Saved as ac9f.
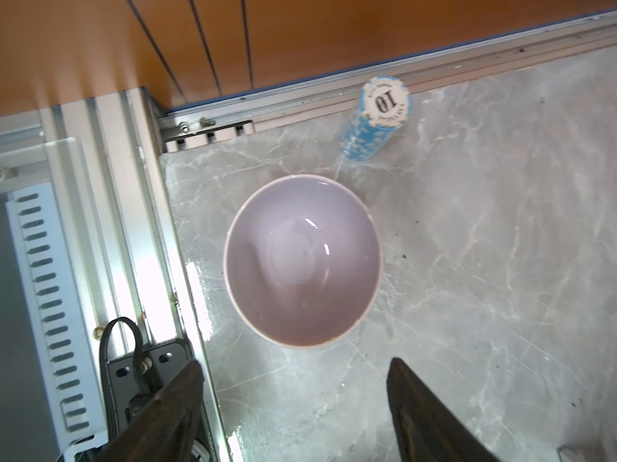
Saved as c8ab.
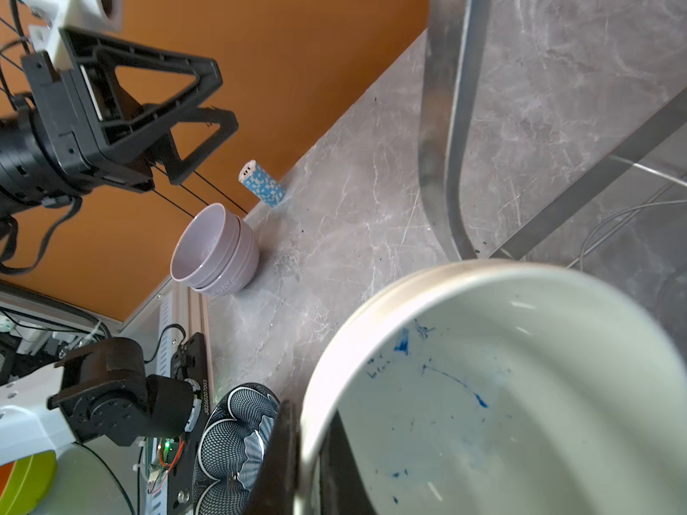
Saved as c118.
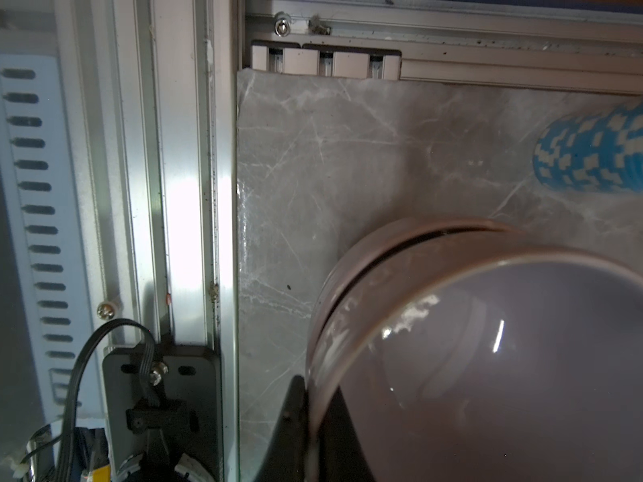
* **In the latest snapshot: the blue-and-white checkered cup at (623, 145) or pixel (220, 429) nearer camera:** blue-and-white checkered cup at (623, 145)
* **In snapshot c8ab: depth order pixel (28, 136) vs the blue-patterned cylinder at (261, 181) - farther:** blue-patterned cylinder at (261, 181)
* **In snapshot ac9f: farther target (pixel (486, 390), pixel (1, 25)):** pixel (486, 390)
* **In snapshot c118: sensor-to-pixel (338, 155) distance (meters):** 0.151
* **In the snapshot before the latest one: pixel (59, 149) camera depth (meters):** 0.144
